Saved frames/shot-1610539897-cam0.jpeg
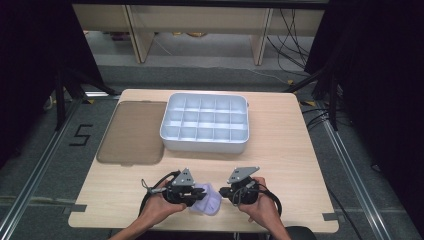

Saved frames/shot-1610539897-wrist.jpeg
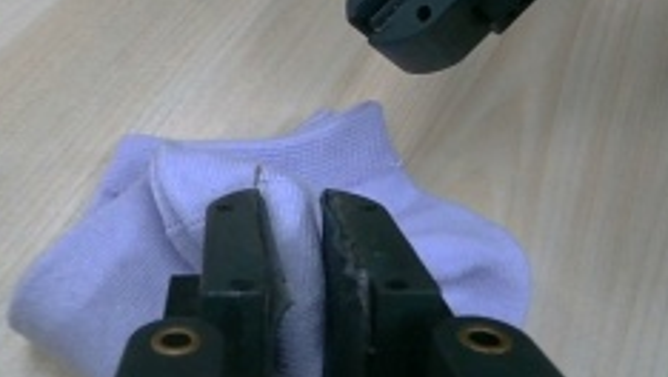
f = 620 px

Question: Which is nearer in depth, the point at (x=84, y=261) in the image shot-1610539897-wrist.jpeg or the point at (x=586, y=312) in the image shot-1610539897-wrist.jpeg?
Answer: the point at (x=84, y=261) in the image shot-1610539897-wrist.jpeg

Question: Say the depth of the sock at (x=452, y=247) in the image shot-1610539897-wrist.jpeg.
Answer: 13.4 cm

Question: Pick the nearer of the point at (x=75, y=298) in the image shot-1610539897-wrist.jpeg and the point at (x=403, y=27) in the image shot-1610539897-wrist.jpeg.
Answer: the point at (x=75, y=298) in the image shot-1610539897-wrist.jpeg

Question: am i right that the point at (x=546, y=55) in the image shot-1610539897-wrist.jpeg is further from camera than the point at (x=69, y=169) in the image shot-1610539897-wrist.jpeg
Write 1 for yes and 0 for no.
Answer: 1

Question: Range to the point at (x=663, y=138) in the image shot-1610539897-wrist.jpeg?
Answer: 20.4 cm

